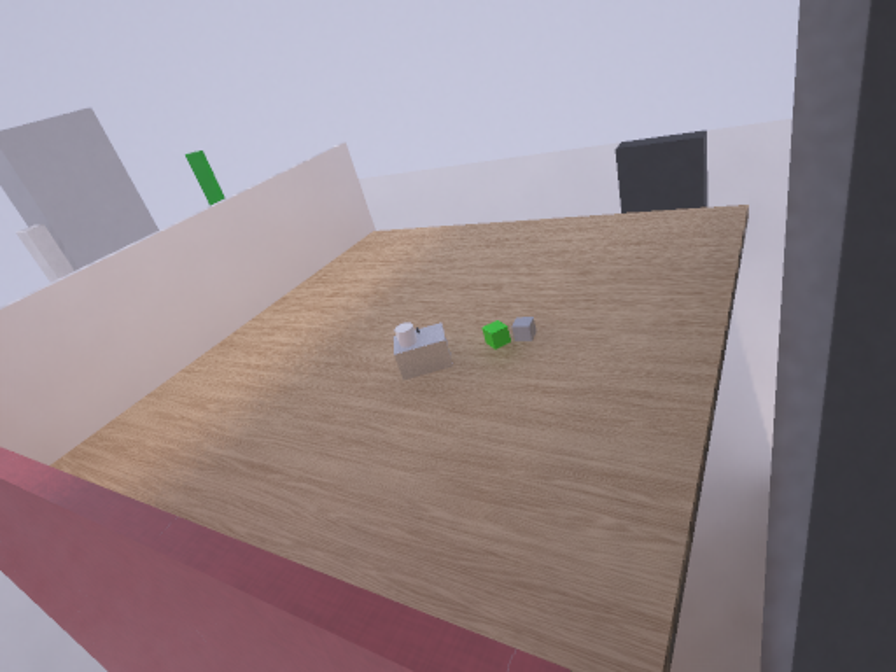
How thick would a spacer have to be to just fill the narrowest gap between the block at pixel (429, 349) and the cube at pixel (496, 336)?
6.3 centimeters.

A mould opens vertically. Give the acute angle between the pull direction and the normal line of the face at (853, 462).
90°.

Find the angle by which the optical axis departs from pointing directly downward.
61°.

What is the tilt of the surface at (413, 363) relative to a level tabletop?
90°.

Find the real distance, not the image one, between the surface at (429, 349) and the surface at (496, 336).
11.3 centimeters.

